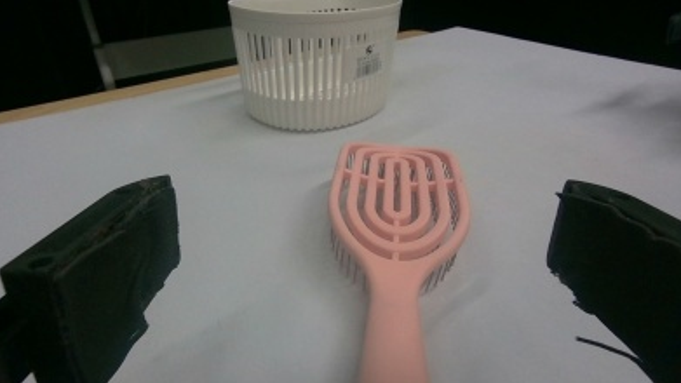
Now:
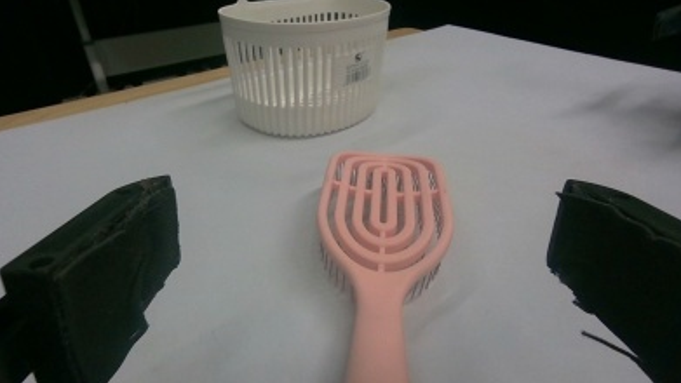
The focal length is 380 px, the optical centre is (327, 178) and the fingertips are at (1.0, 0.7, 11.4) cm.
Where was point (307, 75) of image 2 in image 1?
[317, 67]
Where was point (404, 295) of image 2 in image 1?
[420, 284]
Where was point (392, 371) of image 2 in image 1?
[409, 362]
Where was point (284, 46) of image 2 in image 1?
[294, 36]
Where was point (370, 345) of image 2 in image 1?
[385, 334]
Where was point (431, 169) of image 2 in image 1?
[444, 160]
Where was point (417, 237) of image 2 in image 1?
[432, 226]
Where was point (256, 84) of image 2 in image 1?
[266, 77]
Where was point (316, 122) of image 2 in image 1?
[325, 116]
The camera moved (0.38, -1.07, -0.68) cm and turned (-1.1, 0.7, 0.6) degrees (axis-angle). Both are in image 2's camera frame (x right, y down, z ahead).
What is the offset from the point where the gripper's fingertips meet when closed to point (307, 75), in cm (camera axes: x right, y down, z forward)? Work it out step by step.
Same point in image 1: (317, 67)
Lens distortion: small
Corrected for the turn = (317, 67) rotated by (1.1, -0.7, -0.6) degrees = (311, 59)
Shift in y = 59 - 75 = -16 px
Pixels from centre = 59 - 178 = -119 px
Depth = (focal length × move down - pixels from centre × move ahead) / shift = (380 × (-1.07) - (-119) × (-0.68)) / (-16) = (-406.6 - 80.92) / (-16) = -487.52 / (-16) = 30.5 cm
Right of the camera = (x - centre x) × depth / focal length = (307 - 327) × 30.5 / 380 = -1.6 cm
Down from the camera = (y - centre y) × depth / focal length = (75 - 178) × 30.5 / 380 = -8.3 cm
From the fingertips = (right, down, depth) - fingertips = (-1.6, -8.3, 30.5) - (1.0, 0.7, 11.4) = (-2.6, -9.0, 19.1) cm
Between the fingers? no
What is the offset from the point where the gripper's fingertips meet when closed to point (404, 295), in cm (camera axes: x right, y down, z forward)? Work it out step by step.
Same point in image 1: (420, 284)
Lens distortion: small
Corrected for the turn = (420, 284) rotated by (1.1, -0.7, -0.6) degrees = (416, 275)
Shift in y = 275 - 295 = -20 px
Pixels from centre = 275 - 178 = 97 px
Depth = (focal length × move down - pixels from centre × move ahead) / shift = (380 × (-1.07) - 97 × (-0.68)) / (-20) = (-406.6 - (-65.96)) / (-20) = -340.64 / (-20) = 17.0 cm
Right of the camera = (x - centre x) × depth / focal length = (404 - 327) × 17.0 / 380 = 3.4 cm
Down from the camera = (y - centre y) × depth / focal length = (295 - 178) × 17.0 / 380 = 5.2 cm
From the fingertips = (right, down, depth) - fingertips = (3.4, 5.2, 17.0) - (1.0, 0.7, 11.4) = (2.4, 4.5, 5.6) cm
Between the fingers? no
